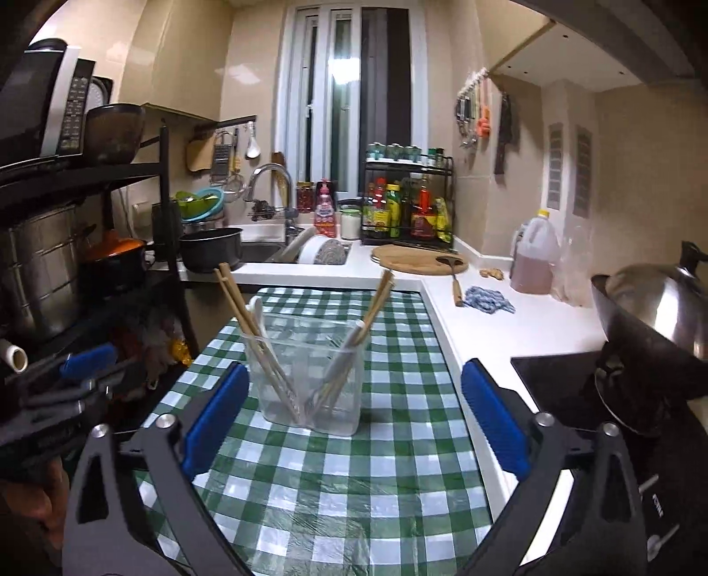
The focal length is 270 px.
**What's the camera's distance to pixel x=434, y=171? Tell me briefly.**
Close to 108.2 cm.

**Depth to pixel x=419, y=87, please. Tell me briefly.**
106.9 cm from the camera.

**Is it pixel x=392, y=157 or pixel x=544, y=404 that's farther from the camera? Tell me briefly.**
Farther: pixel x=392, y=157

**How far does the camera sit from pixel x=363, y=465? Tell me briefly.**
The depth is 28.8 cm.

